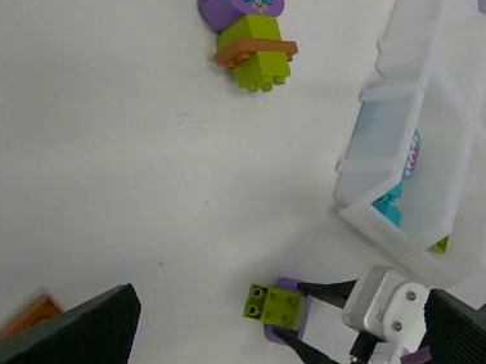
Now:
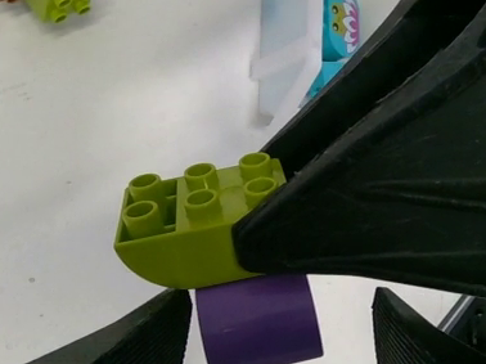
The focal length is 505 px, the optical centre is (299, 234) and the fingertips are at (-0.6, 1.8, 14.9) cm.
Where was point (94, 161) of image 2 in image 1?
[224, 190]
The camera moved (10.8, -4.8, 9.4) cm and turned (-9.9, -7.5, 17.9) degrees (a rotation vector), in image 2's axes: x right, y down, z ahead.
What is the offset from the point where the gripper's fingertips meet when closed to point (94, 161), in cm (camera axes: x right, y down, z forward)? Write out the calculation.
In image 1: (224, 190)
Lens distortion: small
Without the rotation = (224, 190) rotated by (9.9, 7.5, -17.9) degrees = (265, 118)
Shift in x = 265 - 94 = 171 px
Pixels from centre = 265 - 299 = -34 px
Depth = (focal length * move right - pixels from centre * move ahead) / shift = (505 * 10.8 - (-34) * 9.4) / 171 = (5454 - (-319.6)) / 171 = 5773.6 / 171 = 33.8 cm
Right of the camera = (x - centre x) * depth / focal length = (94 - 299) * 33.8 / 505 = -13.7 cm
Down from the camera = (y - centre y) * depth / focal length = (161 - 234) * 33.8 / 505 = -4.9 cm
From the fingertips = (right, down, depth) - fingertips = (-13.7, -4.9, 33.8) - (-0.6, 1.8, 14.9) = (-13.1, -6.7, 18.9) cm
Between the fingers? no
